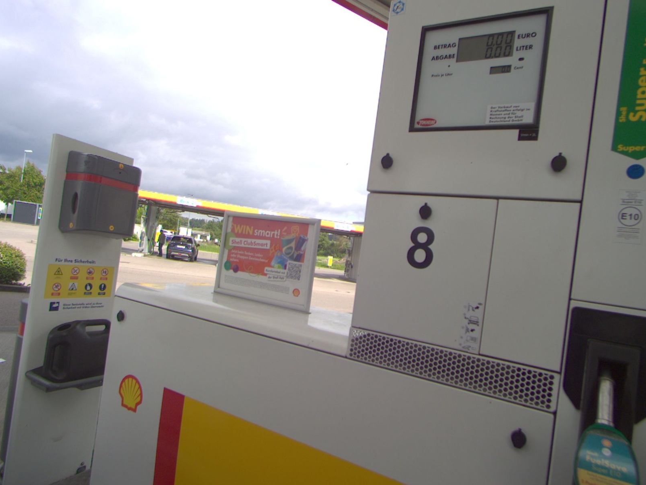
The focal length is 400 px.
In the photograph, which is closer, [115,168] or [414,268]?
[115,168]

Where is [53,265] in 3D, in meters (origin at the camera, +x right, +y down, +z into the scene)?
(-9.69, 0.81, 14.15)

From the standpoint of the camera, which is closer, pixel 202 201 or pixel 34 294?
pixel 34 294

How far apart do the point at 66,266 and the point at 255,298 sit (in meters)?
7.18

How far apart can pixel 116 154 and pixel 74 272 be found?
13349 mm

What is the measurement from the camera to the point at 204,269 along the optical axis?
21.3 m

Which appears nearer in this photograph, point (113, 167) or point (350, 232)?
point (113, 167)

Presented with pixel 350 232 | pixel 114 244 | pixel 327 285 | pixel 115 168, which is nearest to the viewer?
pixel 115 168

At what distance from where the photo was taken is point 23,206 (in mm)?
43829

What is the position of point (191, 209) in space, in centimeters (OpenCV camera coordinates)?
(-875, -211, 2640)

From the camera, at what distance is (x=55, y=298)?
772 cm

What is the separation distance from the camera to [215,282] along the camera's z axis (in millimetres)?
16189

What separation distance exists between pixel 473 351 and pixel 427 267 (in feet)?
56.4

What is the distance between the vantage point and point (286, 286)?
726 inches

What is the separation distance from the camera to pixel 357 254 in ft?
95.1

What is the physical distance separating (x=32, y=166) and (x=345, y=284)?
45.2 meters

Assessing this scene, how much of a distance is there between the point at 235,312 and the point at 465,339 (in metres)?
5.84

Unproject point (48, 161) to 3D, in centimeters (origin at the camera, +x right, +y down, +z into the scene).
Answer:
(-132, -37, 190)

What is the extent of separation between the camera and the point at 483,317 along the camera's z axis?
17706 millimetres

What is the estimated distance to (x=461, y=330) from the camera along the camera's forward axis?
427 inches

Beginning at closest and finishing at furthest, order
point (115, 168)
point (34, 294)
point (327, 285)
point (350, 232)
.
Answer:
point (115, 168)
point (34, 294)
point (327, 285)
point (350, 232)

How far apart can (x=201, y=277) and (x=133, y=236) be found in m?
15.8

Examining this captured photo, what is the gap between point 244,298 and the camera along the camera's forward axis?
43.2ft
